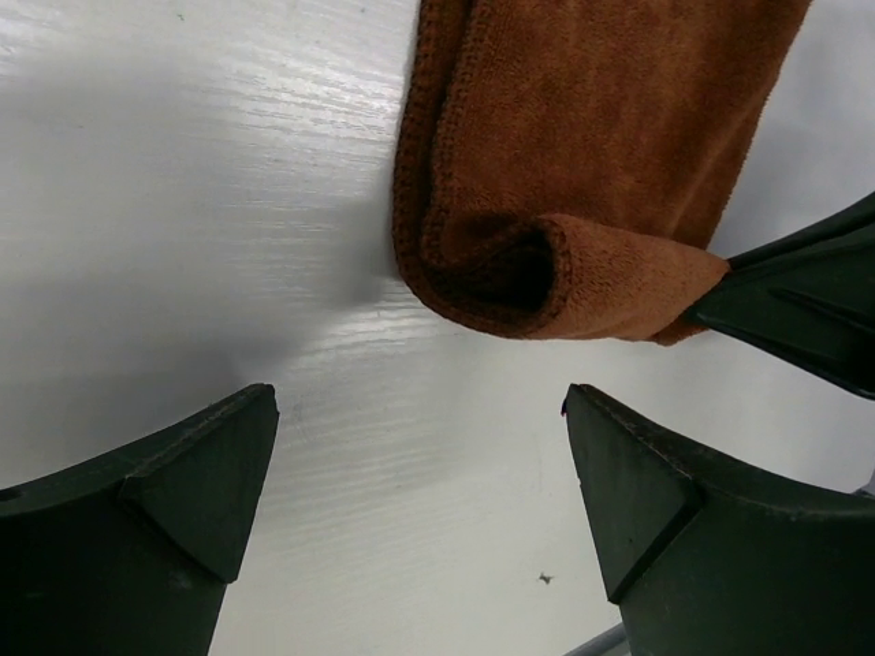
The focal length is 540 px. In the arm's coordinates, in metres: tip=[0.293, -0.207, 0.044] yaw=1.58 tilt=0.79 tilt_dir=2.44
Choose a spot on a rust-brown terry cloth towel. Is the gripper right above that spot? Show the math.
Rust-brown terry cloth towel: pixel (579, 130)
Going straight down, the gripper lands at: (367, 358)
Gap right in the picture ≈ 0.081 m
Gap up in the picture ≈ 0.072 m
Picture right, in the arm's axes = (cos(yaw), sin(yaw)) = (cos(1.58), sin(1.58)) = (-0.009, 1.000)
Picture up, in the arm's axes = (-sin(yaw), cos(yaw)) = (-1.000, -0.009)
Move = gap right × picture right + gap up × picture up = 0.081 × (-0.009, 1.000) + 0.072 × (-1.000, -0.009) = (-0.073, 0.080) m
Goal = tip + move = (0.293, -0.207) + (-0.073, 0.080) = (0.220, -0.127) m
Length of the move = √((-0.073)² + 0.080²) = 0.108 m
Lined up (within 0.02 m)? 0.108 ≥ 0.02, so no
